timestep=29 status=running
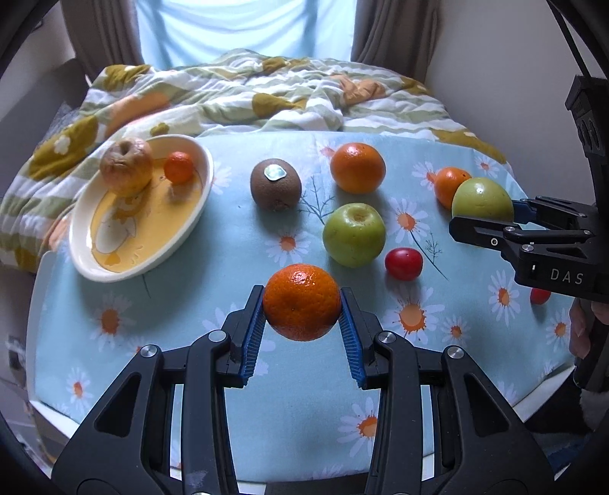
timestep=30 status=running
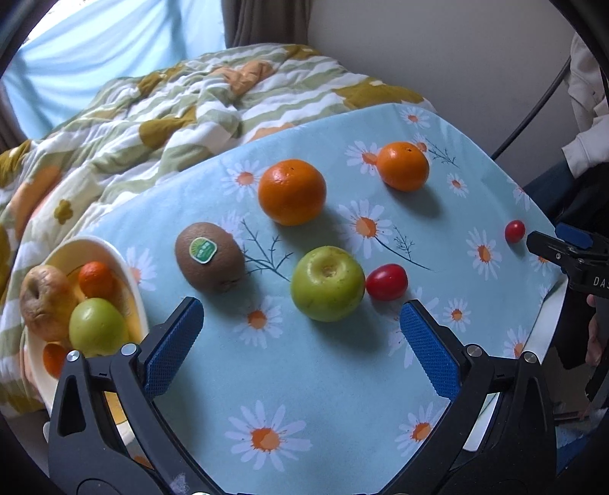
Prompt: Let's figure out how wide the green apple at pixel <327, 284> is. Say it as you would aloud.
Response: fifty-one millimetres

